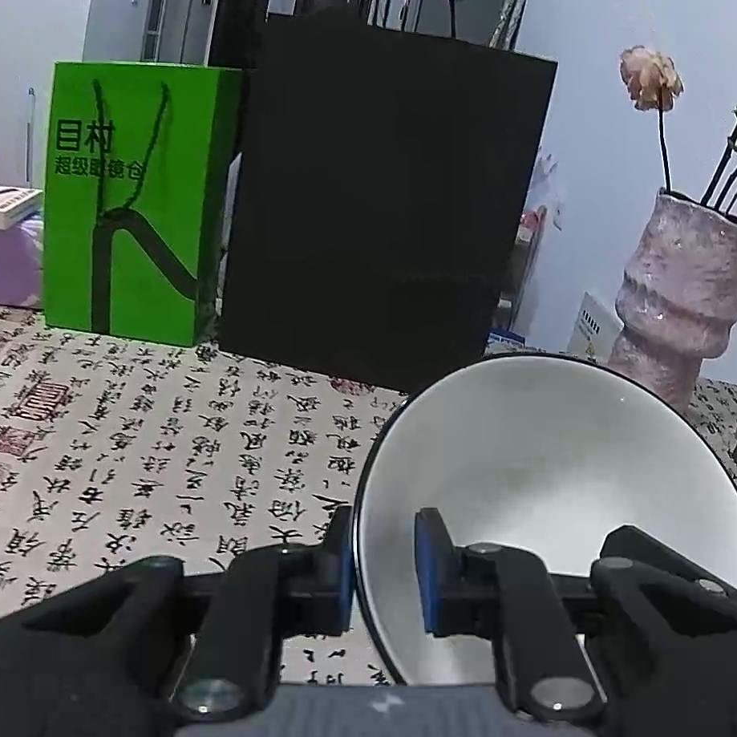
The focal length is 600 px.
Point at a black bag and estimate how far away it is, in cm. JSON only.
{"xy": [390, 148], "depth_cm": 50.4}
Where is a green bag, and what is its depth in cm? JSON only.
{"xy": [140, 138], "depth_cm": 50.2}
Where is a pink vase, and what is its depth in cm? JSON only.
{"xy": [679, 301], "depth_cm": 56.8}
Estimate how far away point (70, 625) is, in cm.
7.5
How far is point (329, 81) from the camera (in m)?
0.487
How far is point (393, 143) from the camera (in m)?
0.502
